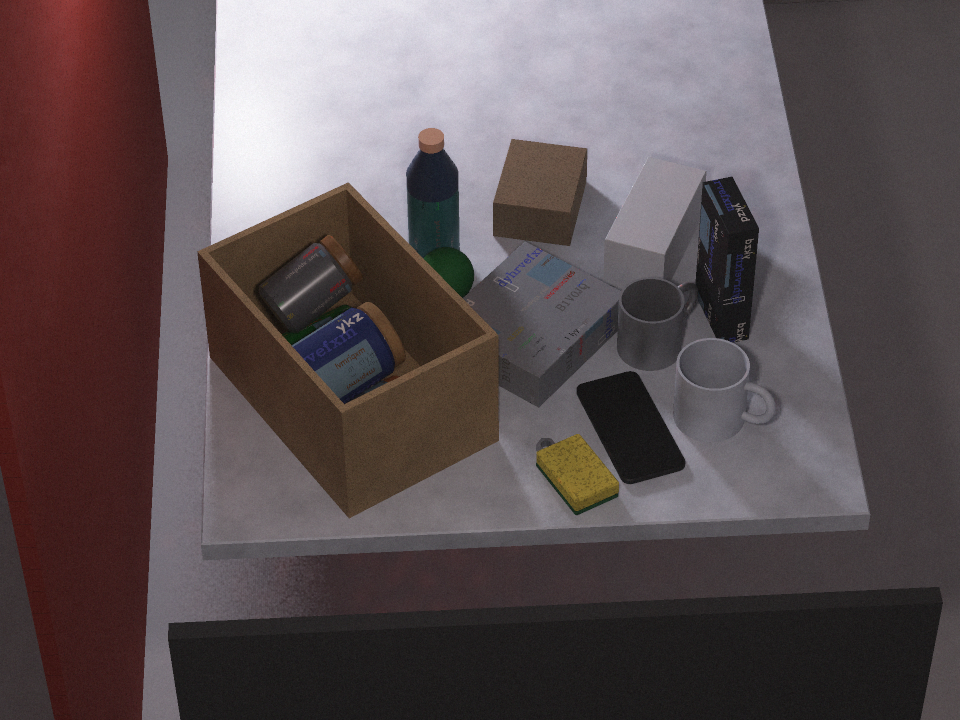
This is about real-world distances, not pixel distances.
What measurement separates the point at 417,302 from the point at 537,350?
14.8 centimetres

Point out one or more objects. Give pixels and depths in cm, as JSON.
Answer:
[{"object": "jar", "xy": [310, 284], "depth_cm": 287.5}]

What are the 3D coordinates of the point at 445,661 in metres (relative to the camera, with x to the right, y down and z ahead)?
(-0.034, 0.296, 2.534)

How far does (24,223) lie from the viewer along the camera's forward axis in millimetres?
2793

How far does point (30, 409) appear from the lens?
2.78 metres

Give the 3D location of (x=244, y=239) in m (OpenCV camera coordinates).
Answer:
(-0.264, -0.135, 2.895)

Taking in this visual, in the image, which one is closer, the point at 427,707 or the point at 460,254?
the point at 427,707

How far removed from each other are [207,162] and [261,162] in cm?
139.7

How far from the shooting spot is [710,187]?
292.8cm

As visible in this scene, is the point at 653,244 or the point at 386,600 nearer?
the point at 653,244

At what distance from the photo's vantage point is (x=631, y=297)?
9.783 feet

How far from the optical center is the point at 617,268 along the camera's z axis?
3.05 metres

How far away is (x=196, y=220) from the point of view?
4505 millimetres

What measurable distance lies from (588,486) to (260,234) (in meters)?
0.47

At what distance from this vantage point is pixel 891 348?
168.25 inches

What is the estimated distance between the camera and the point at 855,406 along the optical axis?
4183 mm

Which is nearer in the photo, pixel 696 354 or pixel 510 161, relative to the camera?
pixel 696 354

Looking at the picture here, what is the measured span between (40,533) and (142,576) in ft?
3.47
